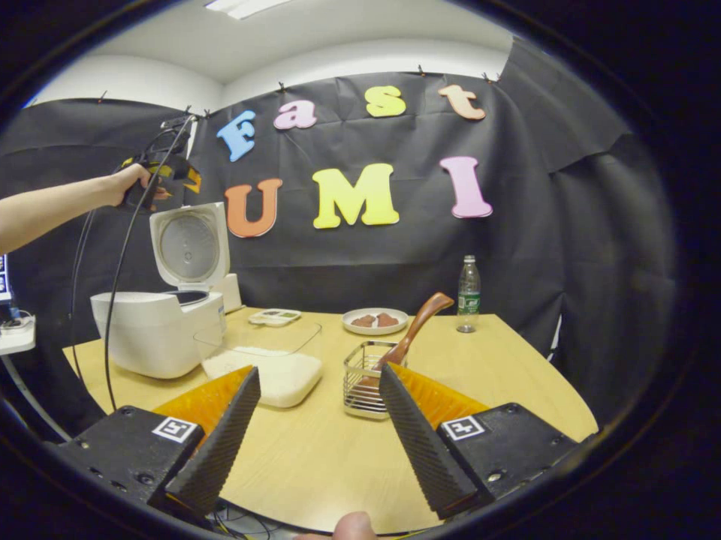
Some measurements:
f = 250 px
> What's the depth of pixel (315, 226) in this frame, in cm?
100.3 cm
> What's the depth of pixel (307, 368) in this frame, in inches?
13.1 in
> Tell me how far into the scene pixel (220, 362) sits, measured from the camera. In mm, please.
287 mm
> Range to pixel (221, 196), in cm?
105.7 cm
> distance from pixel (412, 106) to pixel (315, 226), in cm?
85.4 cm
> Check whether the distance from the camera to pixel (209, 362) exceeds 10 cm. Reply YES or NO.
YES
